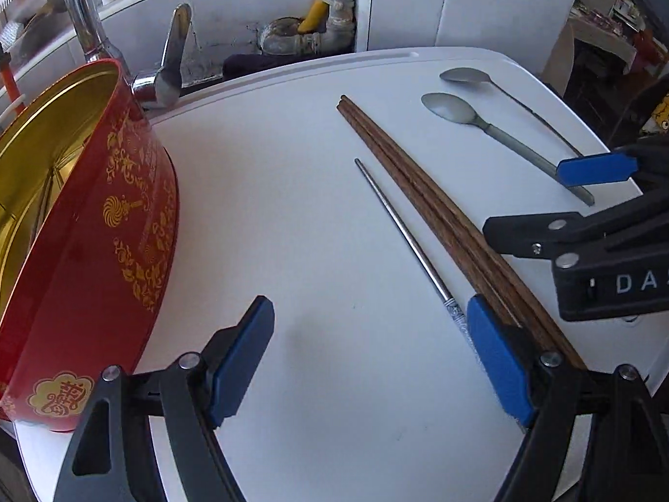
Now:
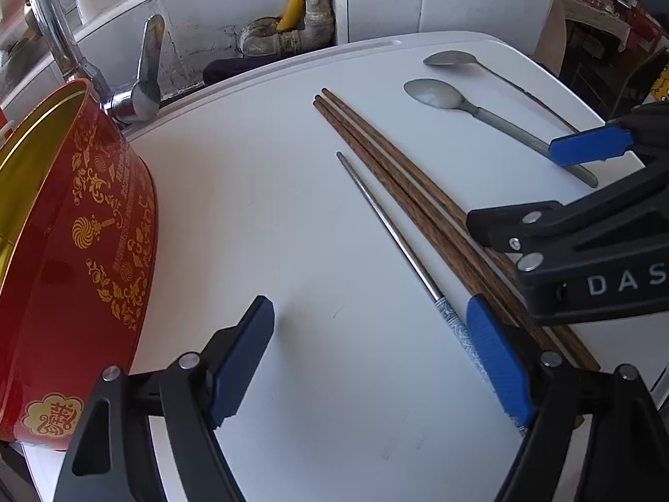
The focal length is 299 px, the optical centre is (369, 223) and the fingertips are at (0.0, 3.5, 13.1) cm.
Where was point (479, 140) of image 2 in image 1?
[489, 156]
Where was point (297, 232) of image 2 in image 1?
[315, 231]
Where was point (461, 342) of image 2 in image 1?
[467, 341]
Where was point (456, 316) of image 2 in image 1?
[463, 316]
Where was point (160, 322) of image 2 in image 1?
[175, 309]
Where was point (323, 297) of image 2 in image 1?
[336, 295]
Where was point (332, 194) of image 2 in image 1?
[351, 197]
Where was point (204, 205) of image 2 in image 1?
[227, 196]
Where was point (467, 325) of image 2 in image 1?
[468, 325]
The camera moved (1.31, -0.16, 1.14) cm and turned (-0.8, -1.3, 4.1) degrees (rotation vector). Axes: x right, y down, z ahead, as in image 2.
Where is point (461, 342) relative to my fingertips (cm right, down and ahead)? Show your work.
Match in image 1: (467, 341)
Lens distortion: too large to triangulate
Estimated depth: about 11.7 cm
Right of the camera: about 4.0 cm
Down from the camera: about 5.1 cm
Offset = (right, down, depth) - fingertips = (4.0, 5.1, 11.7) - (0.0, 3.5, 13.1) = (4.0, 1.6, -1.4) cm
If I closed now, would that point be between the fingertips? maybe
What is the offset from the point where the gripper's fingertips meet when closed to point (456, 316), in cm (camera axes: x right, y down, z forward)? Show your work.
Match in image 1: (463, 316)
Lens distortion: too large to triangulate
Estimated depth: about 12.2 cm
Right of the camera: about 3.8 cm
Down from the camera: about 4.1 cm
Offset = (right, down, depth) - fingertips = (3.8, 4.1, 12.2) - (0.0, 3.5, 13.1) = (3.8, 0.6, -0.9) cm
If I closed now, would that point be between the fingertips? maybe
